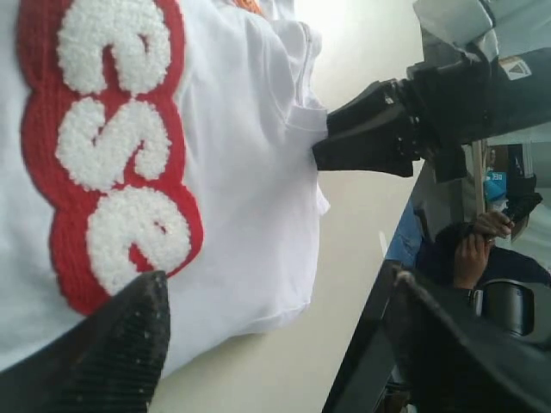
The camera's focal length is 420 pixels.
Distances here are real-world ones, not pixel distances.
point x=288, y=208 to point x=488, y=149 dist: 1800 mm
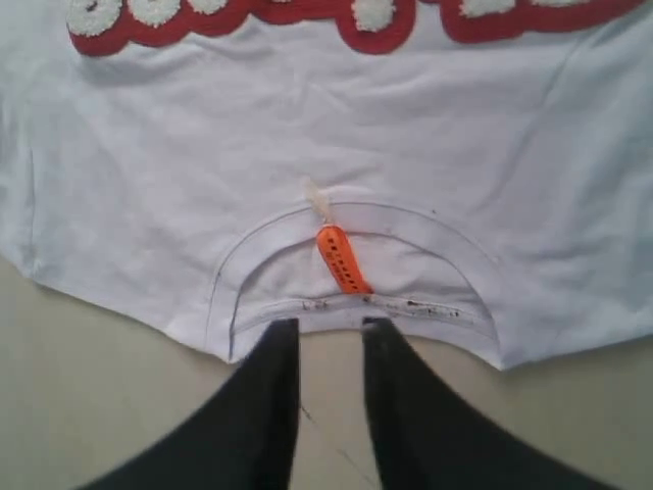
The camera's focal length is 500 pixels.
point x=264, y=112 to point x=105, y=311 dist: 199 mm
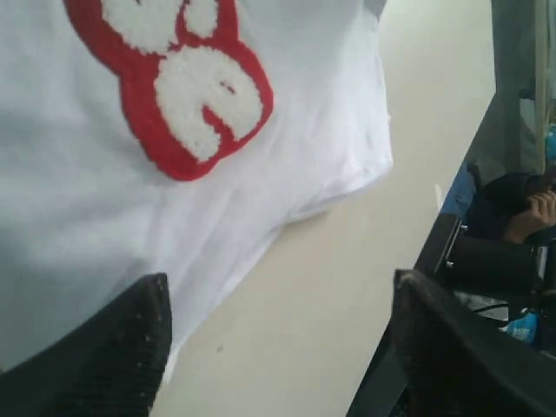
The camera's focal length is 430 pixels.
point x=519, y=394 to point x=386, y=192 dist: 370 mm
